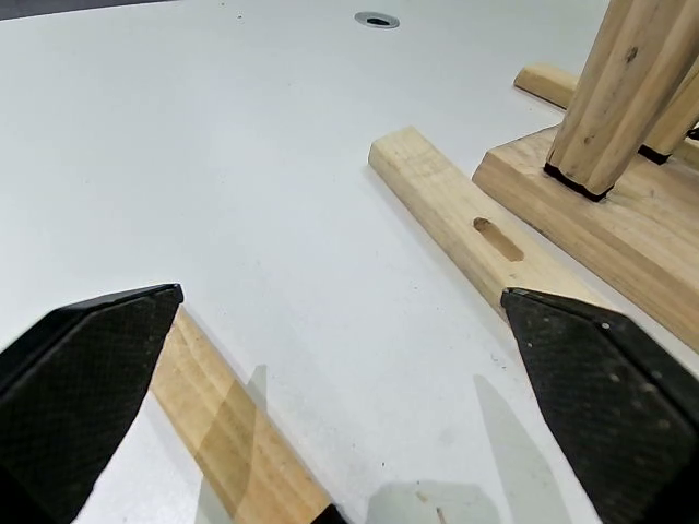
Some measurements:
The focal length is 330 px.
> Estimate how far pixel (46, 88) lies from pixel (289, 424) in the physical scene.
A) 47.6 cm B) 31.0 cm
B)
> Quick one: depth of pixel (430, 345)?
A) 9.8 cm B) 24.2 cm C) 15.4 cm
C)
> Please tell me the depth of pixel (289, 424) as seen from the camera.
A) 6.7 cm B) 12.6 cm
B)
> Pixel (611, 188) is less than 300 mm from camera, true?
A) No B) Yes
B)
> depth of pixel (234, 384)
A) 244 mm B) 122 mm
B)
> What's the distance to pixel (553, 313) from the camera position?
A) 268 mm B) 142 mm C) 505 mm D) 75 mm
D)
